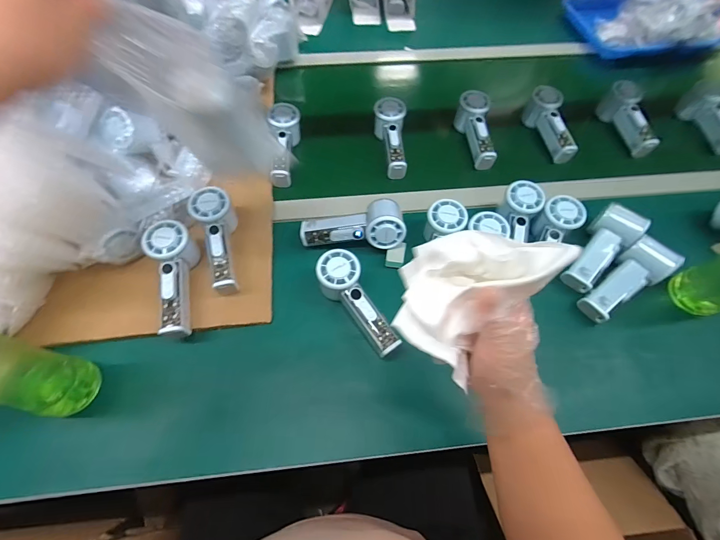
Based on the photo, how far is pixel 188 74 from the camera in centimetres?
61.6

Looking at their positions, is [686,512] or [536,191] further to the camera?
[686,512]

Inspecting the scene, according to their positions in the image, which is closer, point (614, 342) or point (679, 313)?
point (614, 342)

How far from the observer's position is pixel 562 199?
0.491m

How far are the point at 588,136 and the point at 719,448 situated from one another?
0.621 metres

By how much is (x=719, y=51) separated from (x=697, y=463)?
919mm

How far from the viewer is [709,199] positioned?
54.5 centimetres

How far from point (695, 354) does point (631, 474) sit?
0.399 meters

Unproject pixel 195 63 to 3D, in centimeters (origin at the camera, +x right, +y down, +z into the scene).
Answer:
(-30.1, -37.8, 61.1)

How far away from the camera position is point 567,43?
0.809 m

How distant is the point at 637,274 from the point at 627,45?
61.8cm

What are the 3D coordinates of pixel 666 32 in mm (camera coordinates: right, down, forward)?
(659, -510, 718)

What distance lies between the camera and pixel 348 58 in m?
0.767

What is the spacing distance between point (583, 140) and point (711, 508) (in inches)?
29.08

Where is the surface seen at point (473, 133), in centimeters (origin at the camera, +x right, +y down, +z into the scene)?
(20.7, -24.9, 60.9)

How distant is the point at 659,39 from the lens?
724 millimetres

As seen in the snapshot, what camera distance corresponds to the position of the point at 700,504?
0.634 meters

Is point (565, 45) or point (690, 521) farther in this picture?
point (565, 45)

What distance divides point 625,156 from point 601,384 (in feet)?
1.517

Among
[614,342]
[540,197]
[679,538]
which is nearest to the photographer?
[614,342]

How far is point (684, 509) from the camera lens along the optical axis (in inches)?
26.65

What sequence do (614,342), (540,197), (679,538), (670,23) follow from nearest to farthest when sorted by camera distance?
(614,342) → (540,197) → (679,538) → (670,23)

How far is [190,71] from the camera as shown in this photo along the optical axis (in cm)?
61.3
